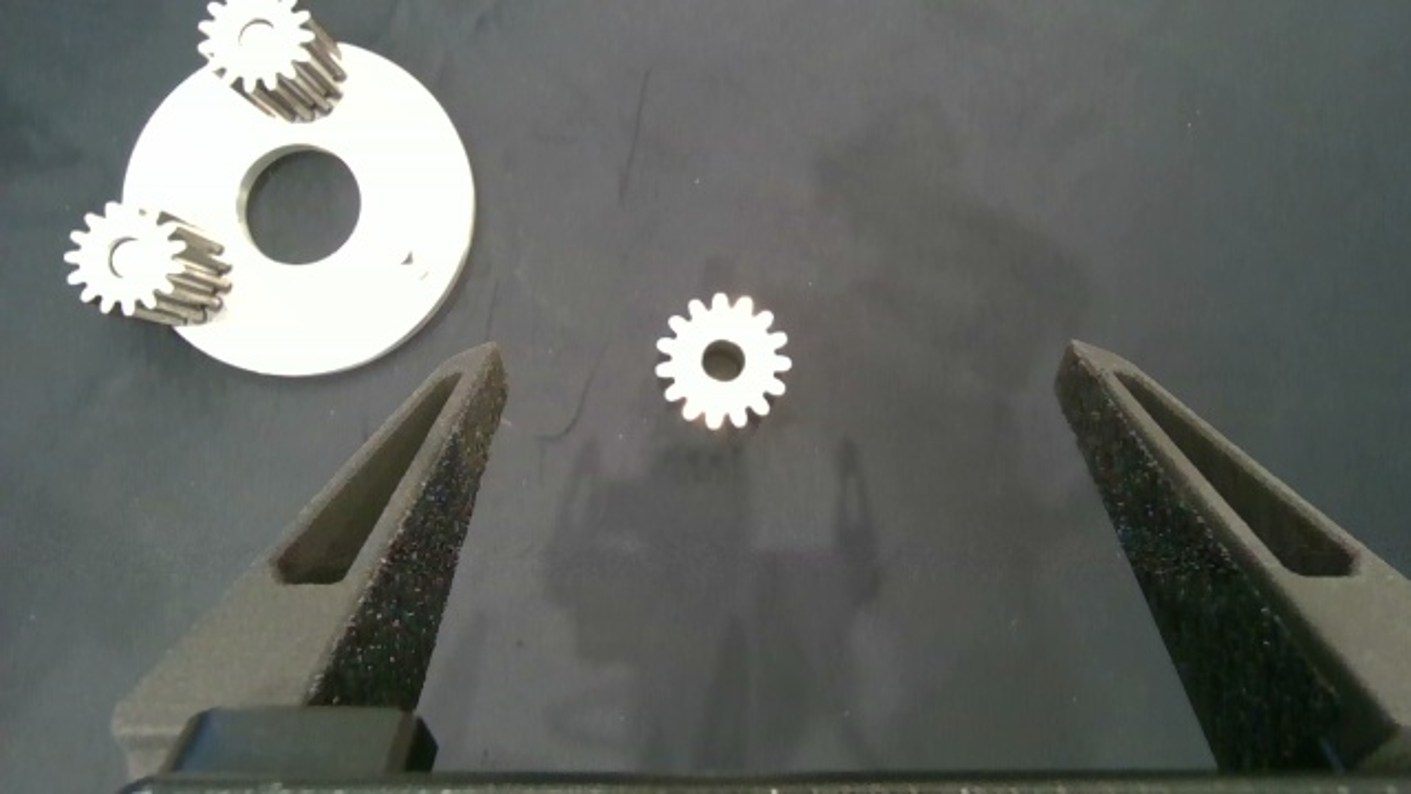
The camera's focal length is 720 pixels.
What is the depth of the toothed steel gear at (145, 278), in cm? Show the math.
Real size ≈ 3.8 cm
Endpoints: (136, 317), (161, 214)
Size in the image = √((161 - 136)² + (317 - 214)²) = 106 px
Distance from the camera = focal length · real size / size in the image = 720 · 3.8 / 106 = 25.8 cm
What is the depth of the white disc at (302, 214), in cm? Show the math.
Real size ≈ 10.3 cm
Endpoints: (285, 123), (333, 372)
Size in the image = √((333 - 285)² + (372 - 123)²) = 254 px
Distance from the camera = focal length · real size / size in the image = 720 · 10.3 / 254 = 29.2 cm
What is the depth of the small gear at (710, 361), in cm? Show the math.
Real size ≈ 4.7 cm
Endpoints: (662, 361), (790, 361)
Size in the image = 790 - 662 = 128 px
Distance from the camera = focal length · real size / size in the image = 720 · 4.7 / 128 = 26.4 cm
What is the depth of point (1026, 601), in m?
0.290
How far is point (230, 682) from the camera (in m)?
0.066
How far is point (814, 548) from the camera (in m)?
0.289
